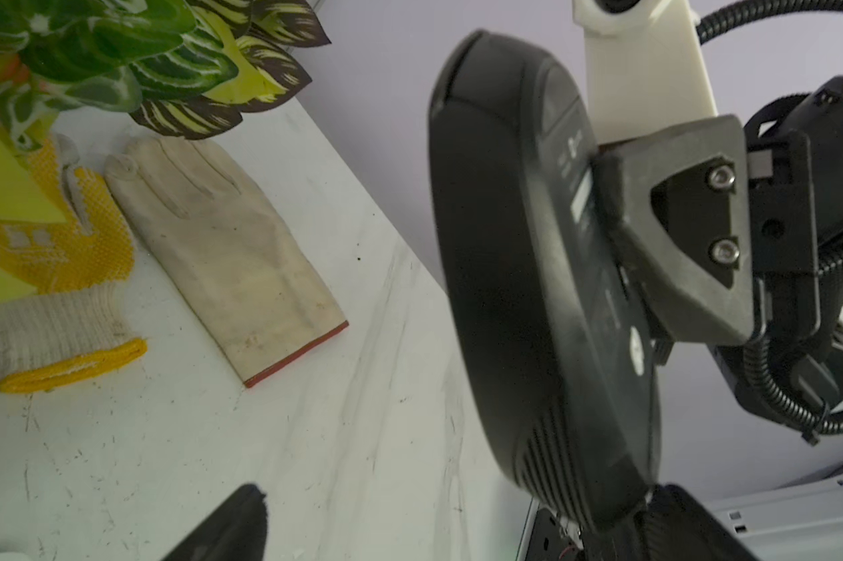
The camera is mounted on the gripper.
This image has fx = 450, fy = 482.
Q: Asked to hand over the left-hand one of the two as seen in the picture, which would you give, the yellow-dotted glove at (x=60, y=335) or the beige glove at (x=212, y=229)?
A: The yellow-dotted glove
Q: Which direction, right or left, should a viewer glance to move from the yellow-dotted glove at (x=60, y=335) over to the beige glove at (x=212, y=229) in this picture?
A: Right
